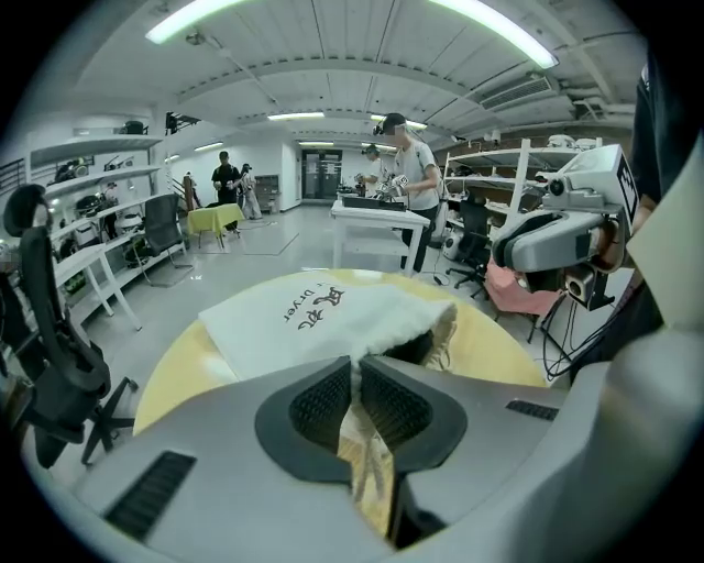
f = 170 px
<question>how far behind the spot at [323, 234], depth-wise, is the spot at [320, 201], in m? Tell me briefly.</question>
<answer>About 2.35 m further away.</answer>
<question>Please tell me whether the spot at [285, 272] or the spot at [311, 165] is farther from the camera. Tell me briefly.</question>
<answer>Probably the spot at [311, 165].</answer>
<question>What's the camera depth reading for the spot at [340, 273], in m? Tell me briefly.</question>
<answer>I'd say 0.44 m.</answer>
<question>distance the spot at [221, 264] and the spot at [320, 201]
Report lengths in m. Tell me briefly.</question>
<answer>Close to 4.50 m.</answer>
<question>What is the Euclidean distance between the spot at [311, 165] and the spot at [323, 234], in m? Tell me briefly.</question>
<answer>I'd say 3.74 m.</answer>
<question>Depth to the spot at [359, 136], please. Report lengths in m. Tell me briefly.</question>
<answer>Estimated at 4.73 m.</answer>
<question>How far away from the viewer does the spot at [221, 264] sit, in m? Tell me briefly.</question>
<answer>Depth: 1.97 m.</answer>
